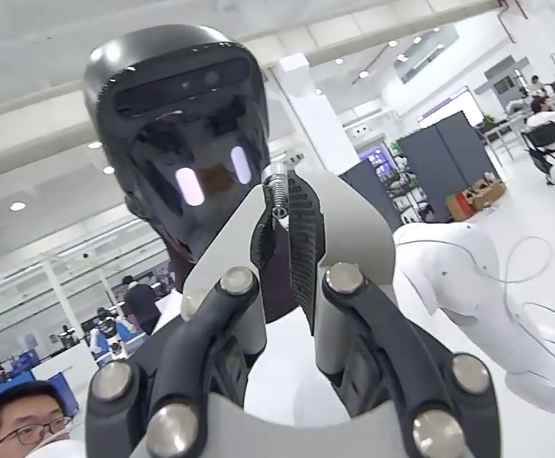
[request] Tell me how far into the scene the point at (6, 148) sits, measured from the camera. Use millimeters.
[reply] roughly 4641 mm
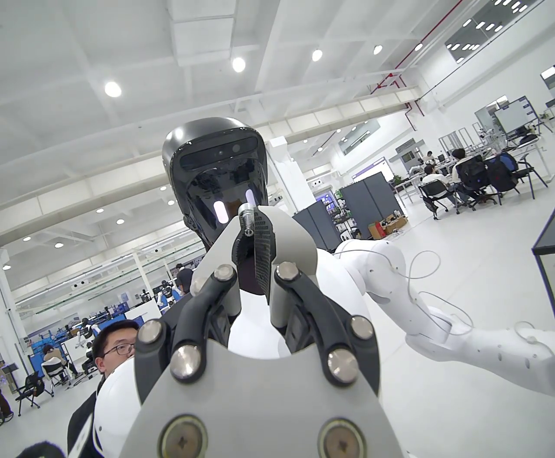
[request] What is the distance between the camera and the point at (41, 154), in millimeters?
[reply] roughly 3773 mm
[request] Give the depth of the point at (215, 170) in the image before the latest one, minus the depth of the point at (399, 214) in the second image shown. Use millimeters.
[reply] -3554 mm
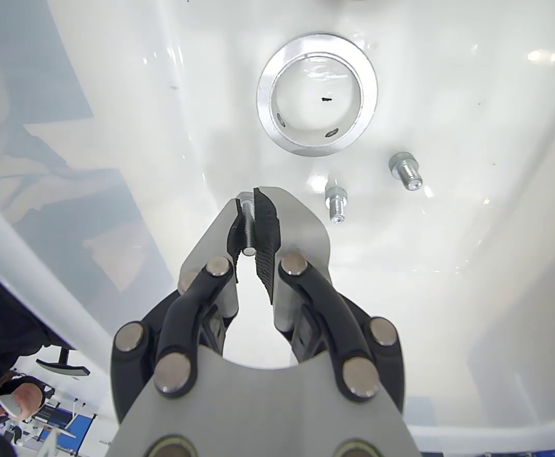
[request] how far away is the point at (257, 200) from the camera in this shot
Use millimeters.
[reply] roughly 121 mm
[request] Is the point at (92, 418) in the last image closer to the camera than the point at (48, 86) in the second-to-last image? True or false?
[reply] false
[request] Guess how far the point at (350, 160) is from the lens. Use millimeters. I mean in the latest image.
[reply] roughly 126 mm
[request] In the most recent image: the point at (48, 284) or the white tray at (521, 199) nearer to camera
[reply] the point at (48, 284)
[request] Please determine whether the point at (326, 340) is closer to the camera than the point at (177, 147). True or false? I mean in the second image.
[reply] true
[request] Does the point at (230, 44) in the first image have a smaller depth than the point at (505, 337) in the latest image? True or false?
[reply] false
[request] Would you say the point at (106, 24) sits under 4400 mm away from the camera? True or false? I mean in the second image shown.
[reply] true
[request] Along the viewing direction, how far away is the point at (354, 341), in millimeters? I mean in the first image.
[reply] roughly 86 mm
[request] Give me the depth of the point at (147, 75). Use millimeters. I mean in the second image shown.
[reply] roughly 3539 mm
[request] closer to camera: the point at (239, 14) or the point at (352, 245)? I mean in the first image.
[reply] the point at (352, 245)
